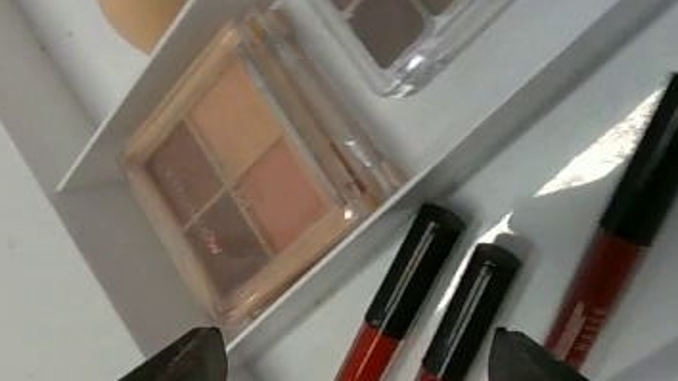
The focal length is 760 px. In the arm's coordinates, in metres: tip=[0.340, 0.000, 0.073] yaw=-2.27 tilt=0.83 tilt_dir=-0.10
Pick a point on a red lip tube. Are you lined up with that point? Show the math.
Red lip tube: pixel (422, 257)
Where the gripper would land if lowered straight down: (470, 283)
Gap right in the picture ≈ -0.014 m
Gap up in the picture ≈ 0.005 m
Picture right, in the arm's axes = (cos(yaw), sin(yaw)) = (cos(-2.27), sin(-2.27)) = (-0.644, -0.765)
Picture up, in the arm's axes = (-sin(yaw), cos(yaw)) = (0.765, -0.644)
Move = gap right * picture right + gap up * picture up = -0.014 * (-0.644, -0.765) + 0.005 * (0.765, -0.644) = (0.013, 0.007) m
Target = tip + move = (0.340, 0.000) + (0.013, 0.007) = (0.353, 0.007) m
Length of the move = sqrt(0.013^2 + 0.007^2) = 0.015 m
Lined up (within 0.02 m)? 0.015 < 0.02, so yes
